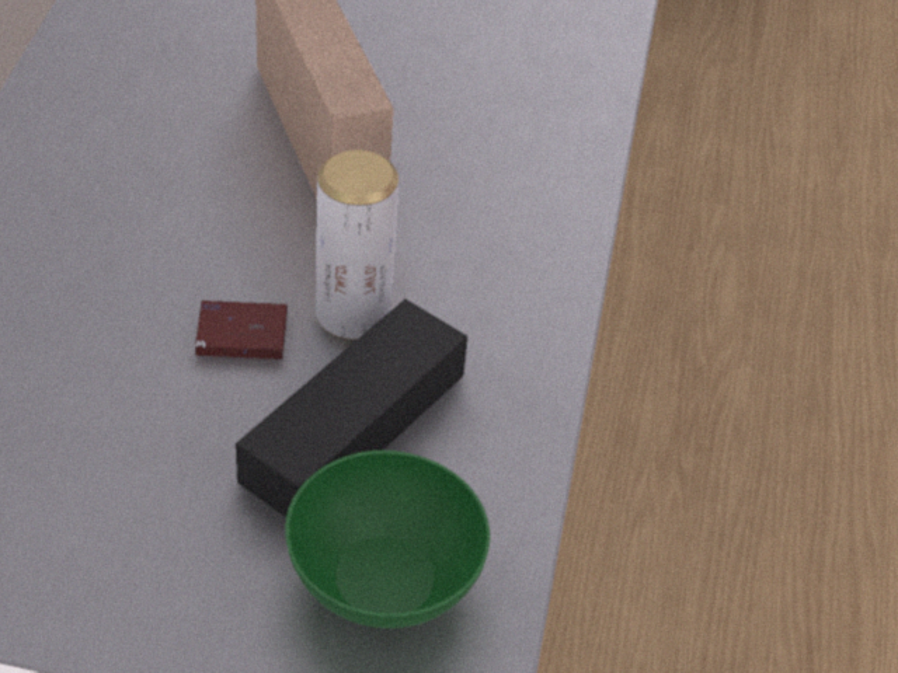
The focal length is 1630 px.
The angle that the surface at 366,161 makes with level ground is 0 deg.
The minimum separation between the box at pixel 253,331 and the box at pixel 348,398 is 0.049 m.
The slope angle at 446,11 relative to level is 0 deg.
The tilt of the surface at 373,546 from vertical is 90 deg.
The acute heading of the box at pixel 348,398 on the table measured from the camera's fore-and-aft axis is 34 deg.
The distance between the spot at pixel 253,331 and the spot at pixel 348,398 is 0.113 m.
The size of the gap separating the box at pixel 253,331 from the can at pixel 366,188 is 0.020 m.
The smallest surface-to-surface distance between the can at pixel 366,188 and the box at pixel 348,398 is 0.014 m.
